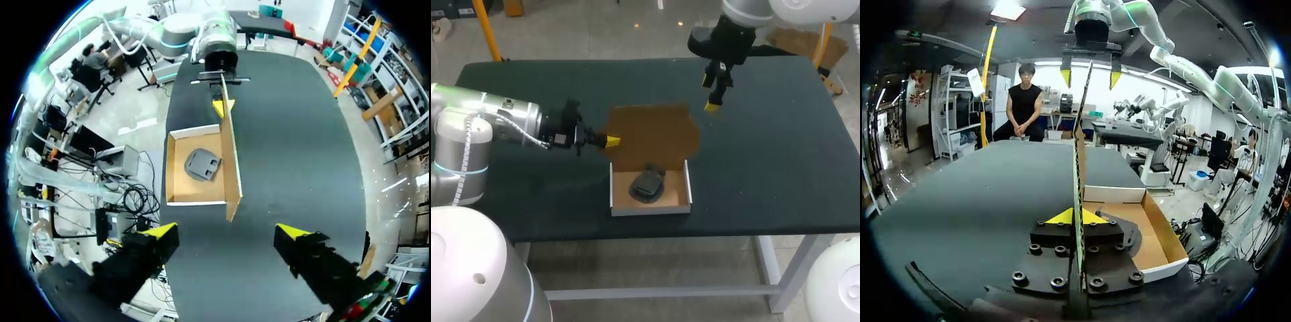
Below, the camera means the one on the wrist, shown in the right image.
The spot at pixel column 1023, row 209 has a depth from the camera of 0.25 m.
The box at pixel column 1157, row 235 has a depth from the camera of 0.19 m.
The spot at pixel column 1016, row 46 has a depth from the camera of 3.09 m.
